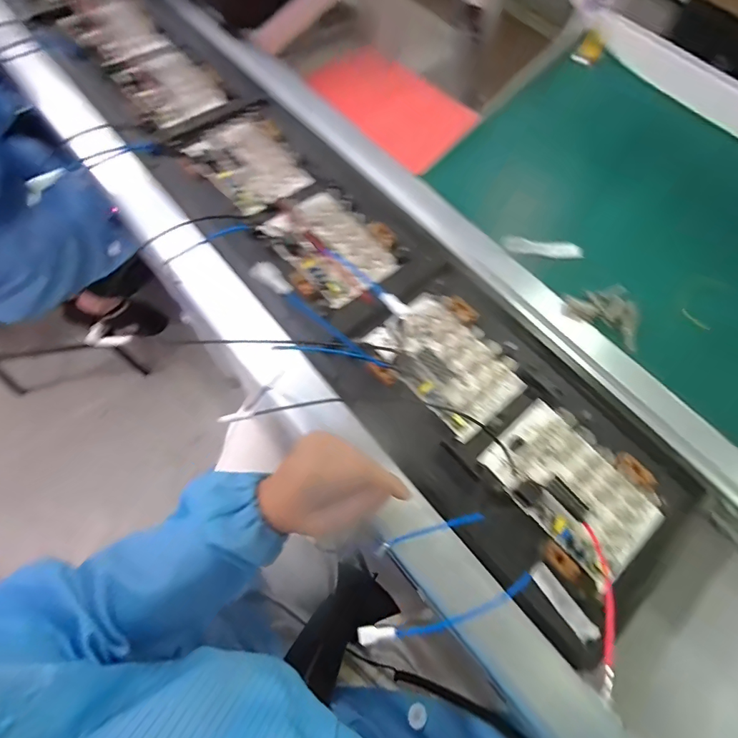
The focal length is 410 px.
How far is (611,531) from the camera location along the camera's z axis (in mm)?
350

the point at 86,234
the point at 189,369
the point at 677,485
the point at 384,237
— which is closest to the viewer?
the point at 677,485

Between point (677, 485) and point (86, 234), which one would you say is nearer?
point (677, 485)

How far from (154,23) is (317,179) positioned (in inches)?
15.11

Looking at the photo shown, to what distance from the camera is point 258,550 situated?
0.32 m

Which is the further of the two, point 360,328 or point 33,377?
point 33,377

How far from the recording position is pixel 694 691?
0.42 metres

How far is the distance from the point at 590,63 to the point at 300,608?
2.479 ft

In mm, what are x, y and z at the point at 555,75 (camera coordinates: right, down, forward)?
(232, -365, 514)

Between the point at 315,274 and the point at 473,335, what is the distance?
0.17 meters

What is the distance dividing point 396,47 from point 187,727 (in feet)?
3.25

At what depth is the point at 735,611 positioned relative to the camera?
17.11 inches

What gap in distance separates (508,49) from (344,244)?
740mm

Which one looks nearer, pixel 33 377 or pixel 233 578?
pixel 233 578

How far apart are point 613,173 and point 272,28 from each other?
1.813ft

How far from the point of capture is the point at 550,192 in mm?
509

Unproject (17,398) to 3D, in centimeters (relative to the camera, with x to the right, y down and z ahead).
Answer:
(-98.9, 8.3, 116.2)

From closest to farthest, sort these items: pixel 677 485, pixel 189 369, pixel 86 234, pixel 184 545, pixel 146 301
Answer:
pixel 184 545
pixel 677 485
pixel 86 234
pixel 146 301
pixel 189 369

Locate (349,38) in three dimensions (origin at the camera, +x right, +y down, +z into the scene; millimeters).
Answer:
(-39, -663, 829)

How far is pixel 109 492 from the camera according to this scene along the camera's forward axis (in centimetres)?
114.6

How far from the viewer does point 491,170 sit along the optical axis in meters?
0.51

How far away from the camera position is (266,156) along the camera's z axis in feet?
1.68

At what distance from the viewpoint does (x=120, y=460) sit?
3.842 ft
